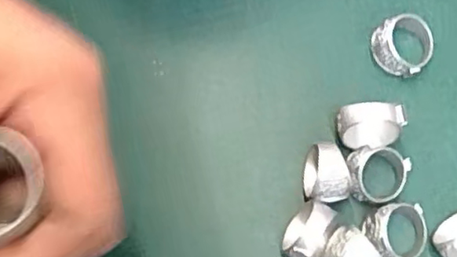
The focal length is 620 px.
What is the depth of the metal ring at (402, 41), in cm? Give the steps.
Opposite edges: (402, 13), (402, 79)
Real size ≈ 3.0 cm
Apparent size = 79 - 13 = 66 px
Distance from the camera = focal length × real size / apparent size = 620 × 3.0 / 66 = 28.2 cm
